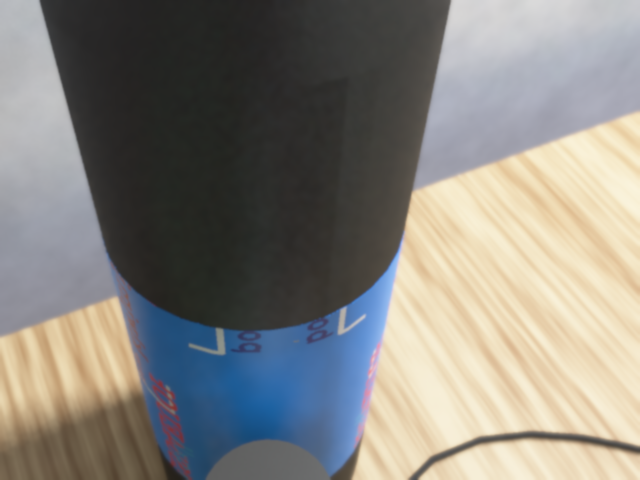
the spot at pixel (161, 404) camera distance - 24.8 centimetres
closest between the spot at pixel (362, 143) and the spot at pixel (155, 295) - The spot at pixel (362, 143)
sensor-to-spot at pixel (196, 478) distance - 27.9 centimetres
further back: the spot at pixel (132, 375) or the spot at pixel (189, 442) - The spot at pixel (132, 375)
